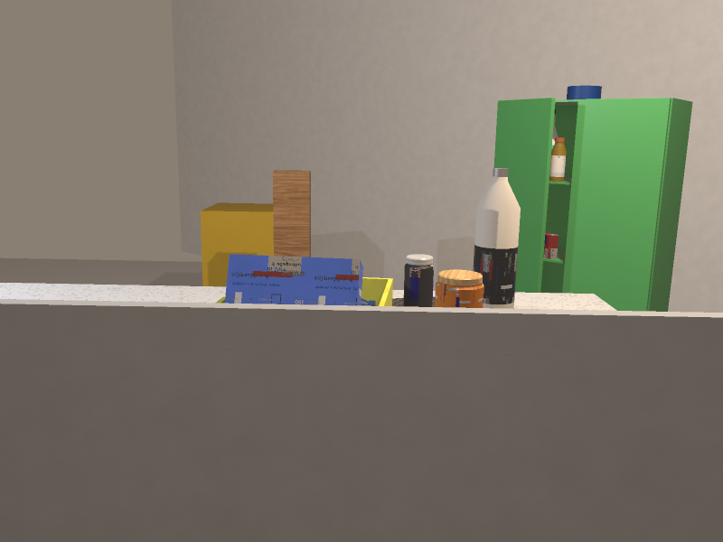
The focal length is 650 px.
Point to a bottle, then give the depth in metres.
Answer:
(497,241), 1.301 metres

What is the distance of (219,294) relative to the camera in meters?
1.544

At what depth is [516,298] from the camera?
1.549 metres

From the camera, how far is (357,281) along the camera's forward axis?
111.2cm

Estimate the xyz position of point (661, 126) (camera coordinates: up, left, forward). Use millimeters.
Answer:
(413, -858, 1874)

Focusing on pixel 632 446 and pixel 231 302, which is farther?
pixel 231 302

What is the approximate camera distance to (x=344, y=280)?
1.115 metres

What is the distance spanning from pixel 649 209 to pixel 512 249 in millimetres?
833

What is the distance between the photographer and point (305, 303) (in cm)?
111.5

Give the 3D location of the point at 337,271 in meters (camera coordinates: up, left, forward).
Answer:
(-0.001, 0.041, 1.119)

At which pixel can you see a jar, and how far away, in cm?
[418, 281], 136.6 cm

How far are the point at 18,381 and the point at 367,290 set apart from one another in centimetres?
77.4

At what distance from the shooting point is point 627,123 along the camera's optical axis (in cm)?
192.9

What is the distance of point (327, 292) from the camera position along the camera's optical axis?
1114 mm

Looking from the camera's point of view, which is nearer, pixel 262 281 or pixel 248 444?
pixel 248 444

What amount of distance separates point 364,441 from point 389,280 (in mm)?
654

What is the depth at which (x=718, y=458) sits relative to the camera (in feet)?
2.431

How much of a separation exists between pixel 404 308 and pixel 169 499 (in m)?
0.353

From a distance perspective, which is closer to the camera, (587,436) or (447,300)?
(587,436)
